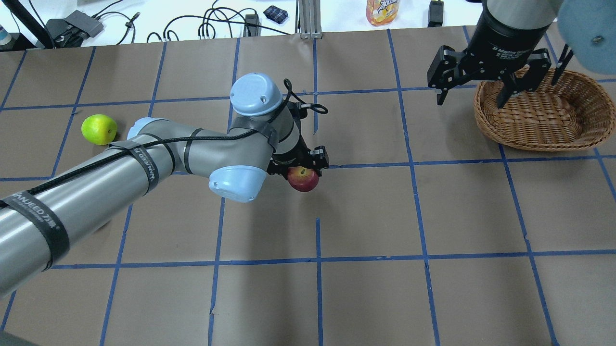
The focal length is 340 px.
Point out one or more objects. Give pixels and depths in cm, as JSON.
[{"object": "green apple", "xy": [100, 129], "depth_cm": 89.5}, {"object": "black usb hub", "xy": [71, 31], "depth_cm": 122.8}, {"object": "dark blue pouch", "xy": [278, 15], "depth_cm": 120.4}, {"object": "orange juice bottle", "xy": [379, 13], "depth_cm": 113.5}, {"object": "black adapter", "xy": [435, 9], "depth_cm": 117.6}, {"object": "black power adapter", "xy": [252, 25], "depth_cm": 118.4}]
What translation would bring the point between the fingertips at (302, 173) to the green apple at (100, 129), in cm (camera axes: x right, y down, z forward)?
-54.1, -11.8, 9.6
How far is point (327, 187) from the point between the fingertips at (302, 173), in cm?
9.4
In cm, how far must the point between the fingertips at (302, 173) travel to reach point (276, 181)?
10.1
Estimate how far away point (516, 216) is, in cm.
80.3
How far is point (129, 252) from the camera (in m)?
0.818
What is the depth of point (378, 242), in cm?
79.5
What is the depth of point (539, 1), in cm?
33.8
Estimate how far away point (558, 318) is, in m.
0.714
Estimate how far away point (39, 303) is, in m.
0.779
